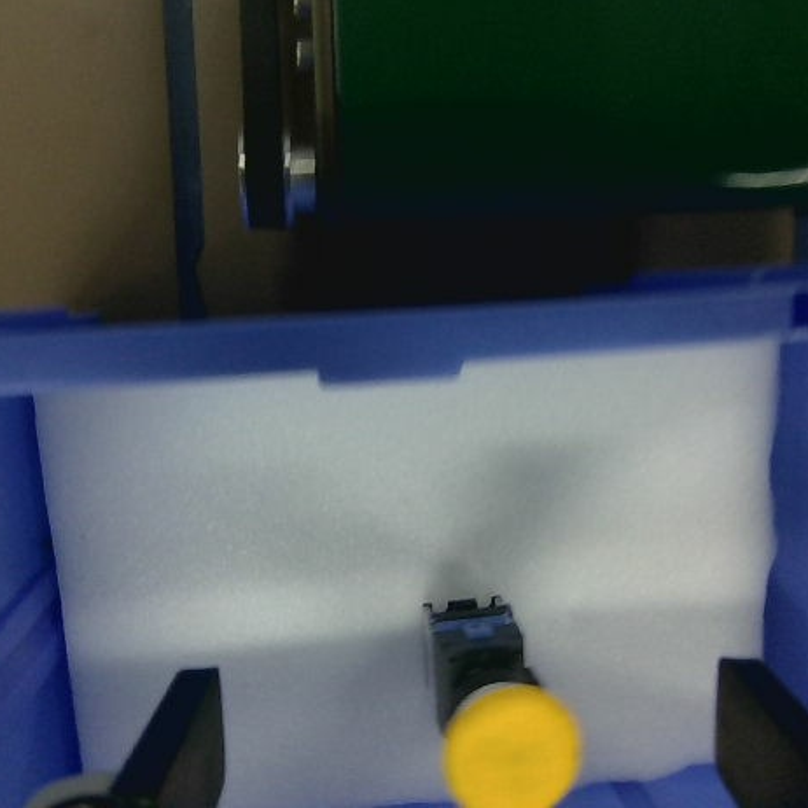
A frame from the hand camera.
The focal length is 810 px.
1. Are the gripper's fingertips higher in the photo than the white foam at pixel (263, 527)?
no
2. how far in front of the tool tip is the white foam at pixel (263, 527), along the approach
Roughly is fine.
approx. 0.13 m
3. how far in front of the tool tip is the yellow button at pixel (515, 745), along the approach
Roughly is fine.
approx. 0.06 m
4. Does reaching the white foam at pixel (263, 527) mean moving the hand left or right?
left
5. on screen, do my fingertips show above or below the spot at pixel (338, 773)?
above
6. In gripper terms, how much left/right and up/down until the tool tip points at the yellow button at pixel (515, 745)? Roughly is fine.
0.02 m right / 0.05 m down
